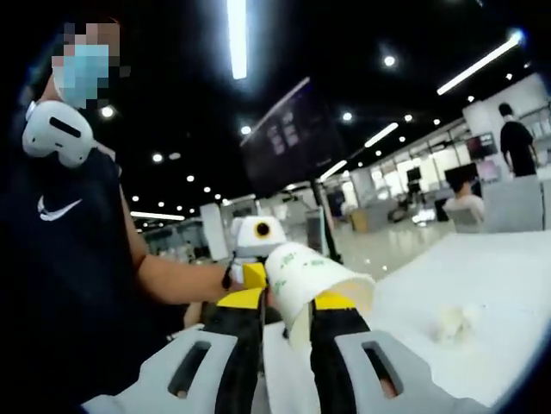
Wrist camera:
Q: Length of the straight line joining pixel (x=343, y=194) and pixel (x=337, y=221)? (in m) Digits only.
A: 0.95
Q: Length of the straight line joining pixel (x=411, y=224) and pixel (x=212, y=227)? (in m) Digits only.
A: 7.13
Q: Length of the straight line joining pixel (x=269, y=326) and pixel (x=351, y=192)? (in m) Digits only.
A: 5.93
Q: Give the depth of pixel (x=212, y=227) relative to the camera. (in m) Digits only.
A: 7.00
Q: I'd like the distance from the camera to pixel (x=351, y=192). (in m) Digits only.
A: 5.94
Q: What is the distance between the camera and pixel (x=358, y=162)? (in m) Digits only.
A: 5.76
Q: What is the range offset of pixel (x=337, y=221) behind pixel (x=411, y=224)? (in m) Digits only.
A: 1.76
